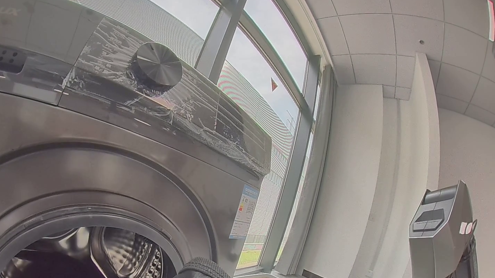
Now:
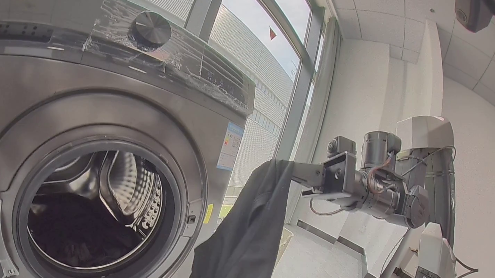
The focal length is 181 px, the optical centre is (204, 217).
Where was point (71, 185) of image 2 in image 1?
[60, 243]
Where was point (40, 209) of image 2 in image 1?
[23, 264]
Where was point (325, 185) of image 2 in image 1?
moved
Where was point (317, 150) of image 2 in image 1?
[319, 198]
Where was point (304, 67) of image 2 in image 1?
[303, 117]
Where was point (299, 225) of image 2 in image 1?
[304, 275]
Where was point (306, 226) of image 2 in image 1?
[311, 275]
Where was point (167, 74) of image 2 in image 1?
[174, 127]
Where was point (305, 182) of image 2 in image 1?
moved
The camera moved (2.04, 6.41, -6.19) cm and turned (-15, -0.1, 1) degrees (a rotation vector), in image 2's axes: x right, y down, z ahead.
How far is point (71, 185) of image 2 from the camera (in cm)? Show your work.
Match in image 1: (60, 243)
Lens distortion: too large to triangulate
Depth by eye ~ 45.1 cm
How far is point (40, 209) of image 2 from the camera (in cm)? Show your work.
Match in image 1: (23, 264)
Lens distortion: too large to triangulate
Depth by eye ~ 41.5 cm
